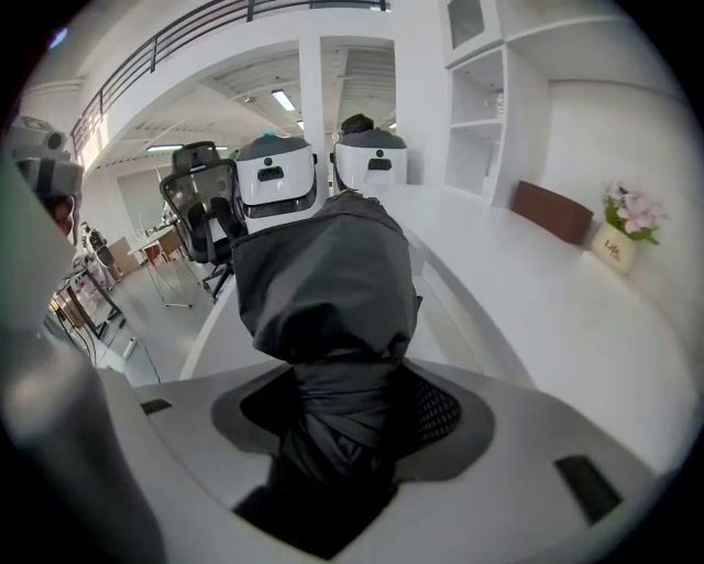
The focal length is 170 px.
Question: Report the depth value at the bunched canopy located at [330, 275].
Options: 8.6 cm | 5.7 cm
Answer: 8.6 cm

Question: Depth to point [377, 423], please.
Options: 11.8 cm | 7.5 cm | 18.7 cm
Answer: 7.5 cm

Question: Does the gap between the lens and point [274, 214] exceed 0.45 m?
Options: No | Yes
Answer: Yes

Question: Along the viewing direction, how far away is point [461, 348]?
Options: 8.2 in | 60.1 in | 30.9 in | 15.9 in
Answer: 8.2 in

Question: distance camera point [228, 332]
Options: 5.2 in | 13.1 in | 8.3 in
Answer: 5.2 in

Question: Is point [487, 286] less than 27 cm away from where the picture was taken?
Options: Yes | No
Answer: Yes

